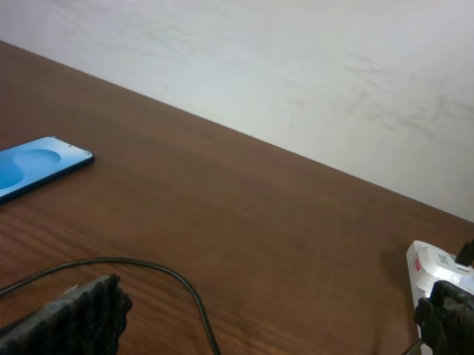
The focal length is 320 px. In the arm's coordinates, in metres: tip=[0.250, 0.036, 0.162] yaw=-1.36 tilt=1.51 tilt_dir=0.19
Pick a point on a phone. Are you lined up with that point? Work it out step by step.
Phone: at (7, 173)
Going straight down, the gripper lands: below the picture
Offset right in the picture ≈ -0.256 m
Offset up in the picture ≈ 0.232 m
Picture right, in the arm's axes = (cos(yaw), sin(yaw)) = (cos(-1.36), sin(-1.36)) = (0.209, -0.978)
Picture up, in the arm's axes = (-sin(yaw), cos(yaw)) = (0.978, 0.209)
Move = offset right × picture right + offset up × picture up = -0.256 × (0.209, -0.978) + 0.232 × (0.978, 0.209) = (0.173, 0.299) m
Goal = tip + move = (0.250, 0.036) + (0.173, 0.299) = (0.423, 0.335) m
Distance to move = √(0.173² + 0.299²) = 0.345 m
Lined up (within 0.02 m)? 0.345 ≥ 0.02, so no
